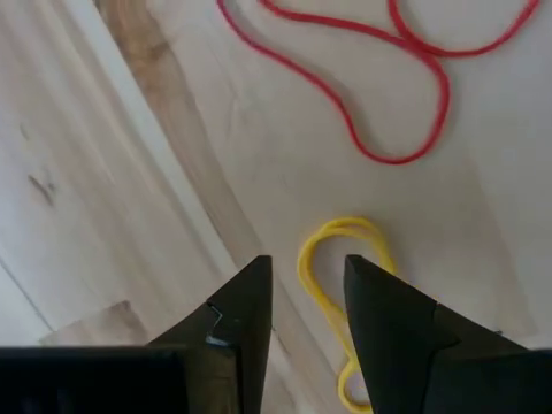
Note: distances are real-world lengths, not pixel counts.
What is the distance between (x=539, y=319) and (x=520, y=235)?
0.096ft

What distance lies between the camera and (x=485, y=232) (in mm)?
112

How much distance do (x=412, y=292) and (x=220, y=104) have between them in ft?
0.24

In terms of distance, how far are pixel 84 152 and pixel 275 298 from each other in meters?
0.08

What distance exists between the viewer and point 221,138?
114 mm

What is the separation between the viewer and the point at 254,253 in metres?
0.12

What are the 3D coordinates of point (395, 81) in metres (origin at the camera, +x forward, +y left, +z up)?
(0.106, -0.034, 0.036)

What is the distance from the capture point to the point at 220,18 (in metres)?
0.11

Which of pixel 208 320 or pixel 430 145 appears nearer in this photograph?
pixel 208 320

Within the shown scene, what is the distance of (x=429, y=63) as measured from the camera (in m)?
0.10

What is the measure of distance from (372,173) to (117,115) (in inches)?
3.13

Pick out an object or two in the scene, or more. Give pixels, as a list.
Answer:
- small yellow rubber band (338, 270)
- long thin red rubber band (393, 79)

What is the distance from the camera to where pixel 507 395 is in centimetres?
4.3

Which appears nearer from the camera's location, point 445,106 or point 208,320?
point 208,320

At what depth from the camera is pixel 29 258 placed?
0.12 meters

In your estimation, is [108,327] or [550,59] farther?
[108,327]

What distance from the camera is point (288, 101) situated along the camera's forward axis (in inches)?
4.33

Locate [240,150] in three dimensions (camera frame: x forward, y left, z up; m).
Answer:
(0.114, 0.011, 0.017)
